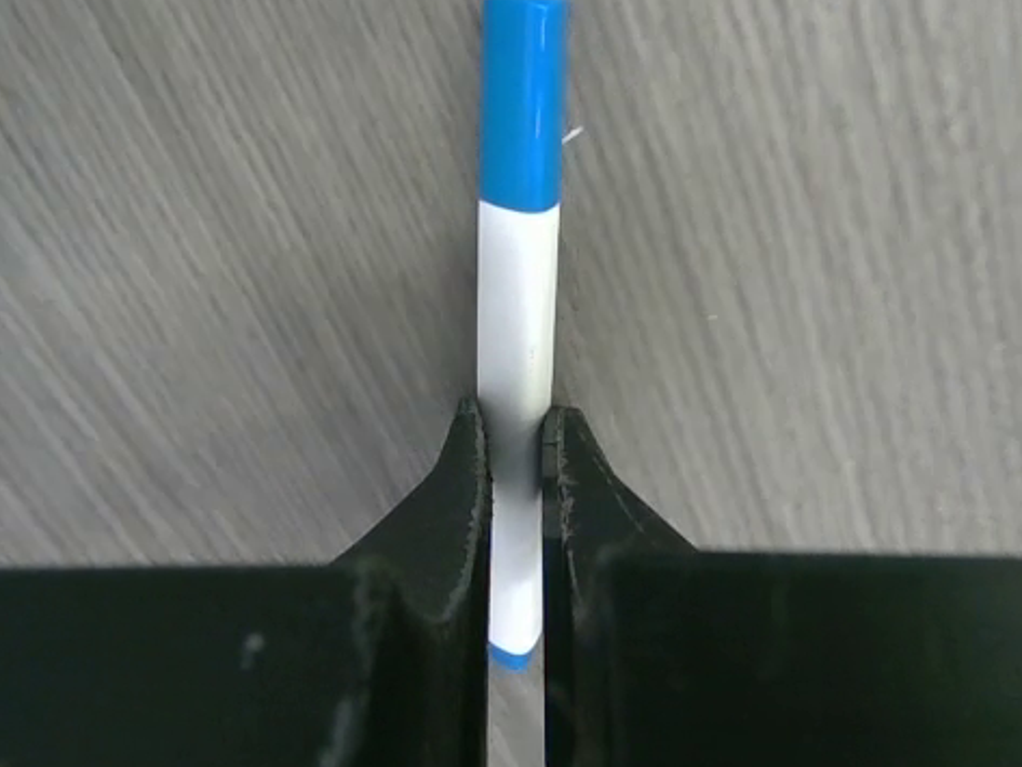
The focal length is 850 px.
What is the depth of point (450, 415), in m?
0.154
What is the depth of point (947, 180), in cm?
13.6
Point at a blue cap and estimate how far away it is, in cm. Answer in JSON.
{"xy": [523, 24], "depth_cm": 11.6}
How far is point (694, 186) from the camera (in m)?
0.137
